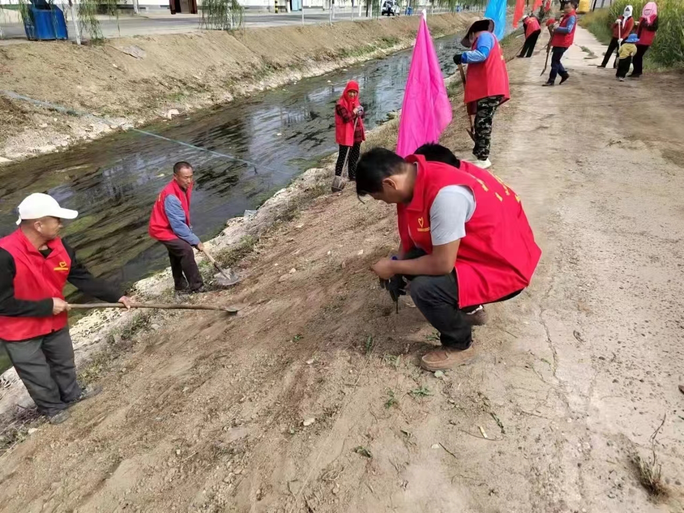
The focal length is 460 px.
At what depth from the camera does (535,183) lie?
5344 millimetres

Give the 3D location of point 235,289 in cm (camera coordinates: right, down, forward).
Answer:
(-112, 35, 482)

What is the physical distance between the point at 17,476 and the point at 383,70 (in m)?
20.7

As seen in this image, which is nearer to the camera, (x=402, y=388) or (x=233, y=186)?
(x=402, y=388)

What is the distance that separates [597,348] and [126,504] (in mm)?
2754

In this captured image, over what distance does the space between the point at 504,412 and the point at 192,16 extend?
96.0 feet

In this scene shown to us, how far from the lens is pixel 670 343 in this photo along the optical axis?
2.71 meters

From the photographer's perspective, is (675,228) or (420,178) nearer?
(420,178)

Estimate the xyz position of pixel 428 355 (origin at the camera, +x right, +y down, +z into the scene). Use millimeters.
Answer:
(505, 577, 2660)

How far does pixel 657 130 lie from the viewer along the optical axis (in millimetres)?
7066

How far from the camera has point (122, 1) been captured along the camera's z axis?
23281 mm

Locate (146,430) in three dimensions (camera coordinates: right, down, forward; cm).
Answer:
(-121, 108, 283)

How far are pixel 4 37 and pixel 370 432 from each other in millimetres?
16218

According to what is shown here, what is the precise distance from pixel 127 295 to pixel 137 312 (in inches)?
17.4

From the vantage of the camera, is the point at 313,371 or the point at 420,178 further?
the point at 313,371

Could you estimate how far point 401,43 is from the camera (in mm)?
28672

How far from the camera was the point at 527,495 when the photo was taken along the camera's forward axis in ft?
6.46

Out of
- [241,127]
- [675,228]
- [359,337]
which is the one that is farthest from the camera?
[241,127]

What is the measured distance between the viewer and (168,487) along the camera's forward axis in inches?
92.8

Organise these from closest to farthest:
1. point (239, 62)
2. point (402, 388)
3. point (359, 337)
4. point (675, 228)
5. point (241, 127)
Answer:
point (402, 388) → point (359, 337) → point (675, 228) → point (241, 127) → point (239, 62)

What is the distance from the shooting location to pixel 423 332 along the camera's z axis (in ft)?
9.78

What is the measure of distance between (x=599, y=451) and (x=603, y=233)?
2.52 metres

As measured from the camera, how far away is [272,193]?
7781 millimetres
